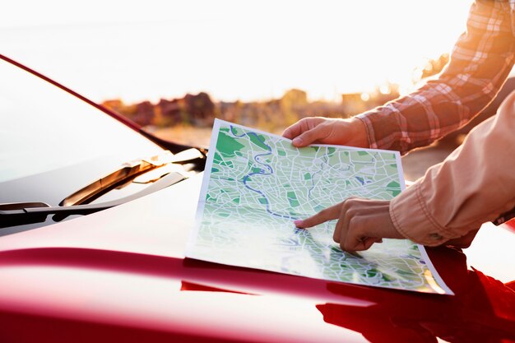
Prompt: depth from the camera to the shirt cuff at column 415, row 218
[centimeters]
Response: approx. 129.7 cm

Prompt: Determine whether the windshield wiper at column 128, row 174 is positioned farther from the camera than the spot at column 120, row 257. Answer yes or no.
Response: yes

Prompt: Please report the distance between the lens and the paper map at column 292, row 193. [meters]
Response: approx. 1.548 m

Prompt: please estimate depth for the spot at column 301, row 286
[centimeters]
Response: approx. 128.9 cm

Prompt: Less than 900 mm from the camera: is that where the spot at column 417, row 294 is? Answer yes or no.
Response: no

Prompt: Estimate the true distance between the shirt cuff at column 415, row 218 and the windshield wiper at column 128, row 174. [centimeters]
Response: approx. 64.9 cm

